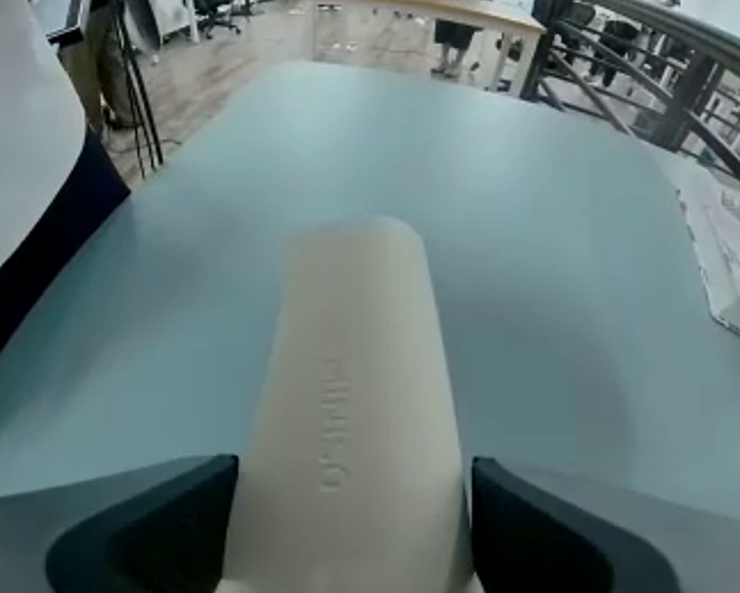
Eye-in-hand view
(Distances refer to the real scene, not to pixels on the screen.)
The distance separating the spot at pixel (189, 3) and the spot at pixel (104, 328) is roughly five hundred fifteen centimetres.
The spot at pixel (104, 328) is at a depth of nineteen centimetres.
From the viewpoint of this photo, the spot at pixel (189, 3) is three hundred eighteen centimetres away.
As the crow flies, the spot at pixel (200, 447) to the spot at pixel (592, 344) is twenty-five centimetres.
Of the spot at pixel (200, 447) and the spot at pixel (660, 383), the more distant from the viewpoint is the spot at pixel (660, 383).
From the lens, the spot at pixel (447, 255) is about twenty-six centimetres away.
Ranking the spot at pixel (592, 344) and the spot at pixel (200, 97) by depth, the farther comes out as the spot at pixel (200, 97).
